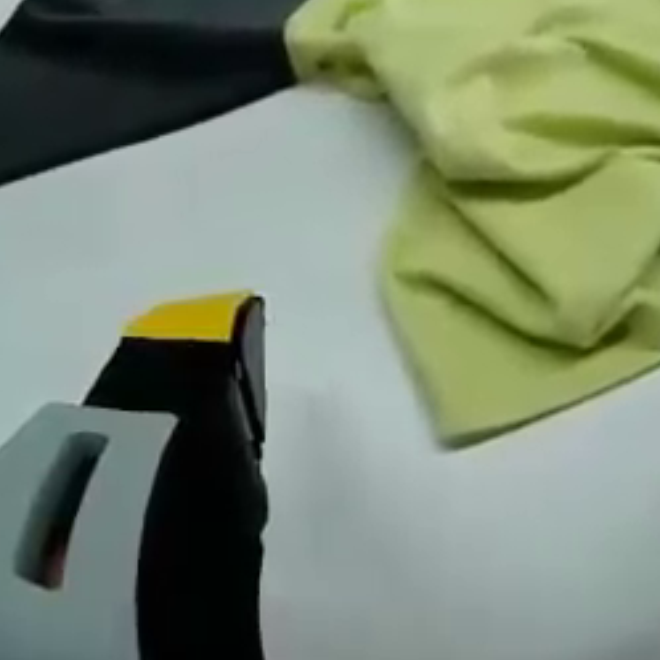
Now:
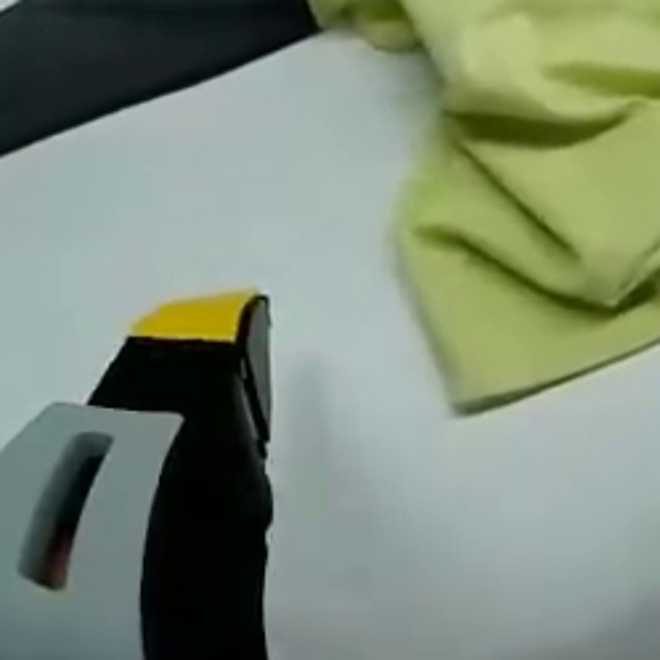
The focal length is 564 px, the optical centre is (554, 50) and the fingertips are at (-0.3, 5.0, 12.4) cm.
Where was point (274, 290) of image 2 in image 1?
[269, 294]
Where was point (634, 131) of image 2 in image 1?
[605, 180]
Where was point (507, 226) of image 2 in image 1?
[486, 272]
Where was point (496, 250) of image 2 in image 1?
[477, 295]
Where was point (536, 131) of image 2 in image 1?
[509, 186]
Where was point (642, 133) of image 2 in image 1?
[613, 182]
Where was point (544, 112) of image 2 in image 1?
[513, 173]
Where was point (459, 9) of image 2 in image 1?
[432, 65]
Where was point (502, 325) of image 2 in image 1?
[483, 365]
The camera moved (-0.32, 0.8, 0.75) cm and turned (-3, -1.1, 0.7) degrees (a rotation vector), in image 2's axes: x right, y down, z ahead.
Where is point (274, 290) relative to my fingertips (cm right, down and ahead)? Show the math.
Same point in image 1: (269, 294)
Lens distortion: too large to triangulate
Depth by eye ~ 13.8 cm
Right of the camera ~ -8.1 cm
Down from the camera ~ 6.9 cm
Offset = (right, down, depth) - fingertips = (-8.1, 6.9, 13.8) - (-0.3, 5.0, 12.4) = (-7.8, 1.9, 1.4) cm
Is that point where the fingertips would close? no
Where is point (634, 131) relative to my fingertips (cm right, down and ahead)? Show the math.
Same point in image 1: (605, 180)
Lens distortion: too large to triangulate
Depth by eye ~ 18.7 cm
Right of the camera = (x - centre x) * depth / focal length = (634 - 554) * 18.7 / 564 = 2.7 cm
Down from the camera = (y - centre y) * depth / focal length = (131 - 50) * 18.7 / 564 = 2.7 cm
Offset = (right, down, depth) - fingertips = (2.7, 2.7, 18.7) - (-0.3, 5.0, 12.4) = (3.0, -2.3, 6.3) cm
Is that point where the fingertips would close? no
